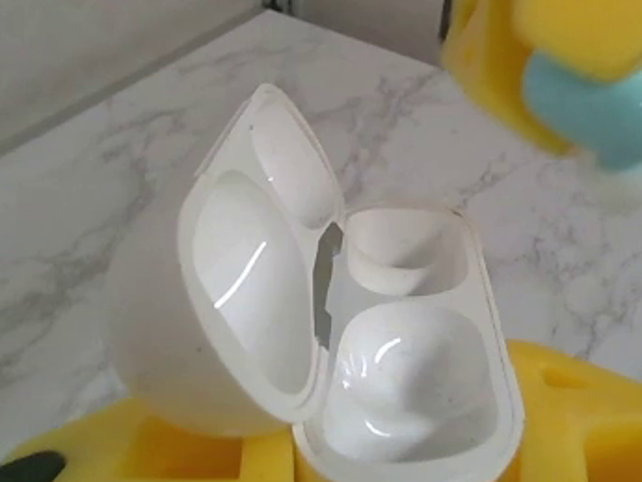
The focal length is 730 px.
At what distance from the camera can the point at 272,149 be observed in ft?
0.308

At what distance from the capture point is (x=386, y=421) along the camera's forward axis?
7.2 centimetres

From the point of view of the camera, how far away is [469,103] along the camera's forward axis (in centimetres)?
71.1

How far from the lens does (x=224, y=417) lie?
0.222ft

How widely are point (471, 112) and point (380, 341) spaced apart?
65.4 cm

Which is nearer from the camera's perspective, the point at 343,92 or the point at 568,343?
the point at 568,343

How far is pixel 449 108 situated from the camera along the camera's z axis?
0.705 meters

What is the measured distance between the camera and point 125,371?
0.068 m

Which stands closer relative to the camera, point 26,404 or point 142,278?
point 142,278

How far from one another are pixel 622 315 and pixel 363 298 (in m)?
0.475

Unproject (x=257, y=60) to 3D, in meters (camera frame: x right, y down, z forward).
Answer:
(-0.066, -0.189, 0.762)

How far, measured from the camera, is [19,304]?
1.657 feet

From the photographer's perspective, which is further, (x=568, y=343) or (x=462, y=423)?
(x=568, y=343)

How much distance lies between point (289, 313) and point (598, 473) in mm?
34

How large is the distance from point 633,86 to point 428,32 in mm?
782

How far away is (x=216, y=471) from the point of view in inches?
2.87

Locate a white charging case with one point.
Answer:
[395, 373]

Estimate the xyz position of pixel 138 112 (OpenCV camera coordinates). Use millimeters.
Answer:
(-166, -118, 680)
